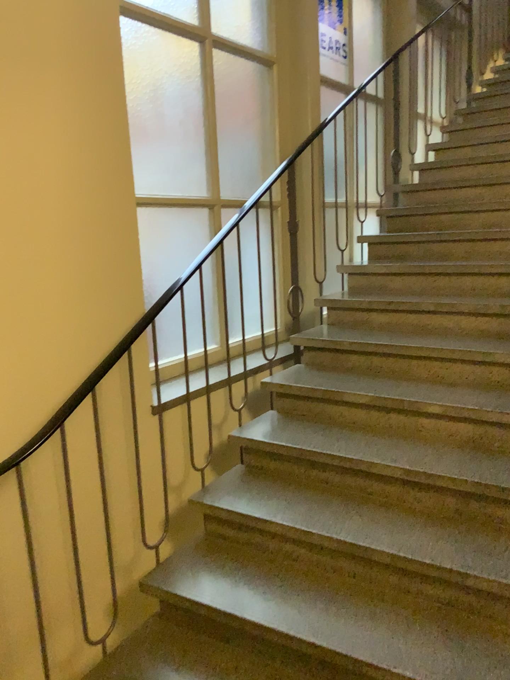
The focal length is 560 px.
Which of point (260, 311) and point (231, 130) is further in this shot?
point (231, 130)

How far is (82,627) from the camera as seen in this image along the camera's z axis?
5.96 feet

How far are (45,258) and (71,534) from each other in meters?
0.97

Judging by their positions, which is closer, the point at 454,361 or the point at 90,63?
the point at 90,63

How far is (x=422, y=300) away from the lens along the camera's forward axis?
122 inches

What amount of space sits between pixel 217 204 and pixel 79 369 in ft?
4.53

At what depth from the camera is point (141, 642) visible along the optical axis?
193 cm

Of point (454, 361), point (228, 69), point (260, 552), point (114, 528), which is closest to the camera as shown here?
point (260, 552)

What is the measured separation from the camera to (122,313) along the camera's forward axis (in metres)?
2.31

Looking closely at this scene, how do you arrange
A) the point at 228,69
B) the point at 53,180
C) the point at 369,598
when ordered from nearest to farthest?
the point at 369,598 → the point at 53,180 → the point at 228,69

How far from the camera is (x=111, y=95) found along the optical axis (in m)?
2.15

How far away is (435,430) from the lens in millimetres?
2330

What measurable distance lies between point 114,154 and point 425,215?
2.21 metres

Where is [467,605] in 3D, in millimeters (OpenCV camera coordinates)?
(675, 862, 1779)

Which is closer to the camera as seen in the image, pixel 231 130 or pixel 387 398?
pixel 387 398

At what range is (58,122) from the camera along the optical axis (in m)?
1.98

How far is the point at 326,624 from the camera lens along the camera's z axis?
1.76 meters

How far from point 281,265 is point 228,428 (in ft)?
2.96

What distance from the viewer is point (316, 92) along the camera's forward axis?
3566 mm

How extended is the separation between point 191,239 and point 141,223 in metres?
0.39

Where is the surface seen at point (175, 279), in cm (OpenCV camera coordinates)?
(-39, -27, 280)

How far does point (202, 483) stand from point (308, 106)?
7.69ft

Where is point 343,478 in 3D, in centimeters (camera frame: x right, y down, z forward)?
(36, 59, 230)
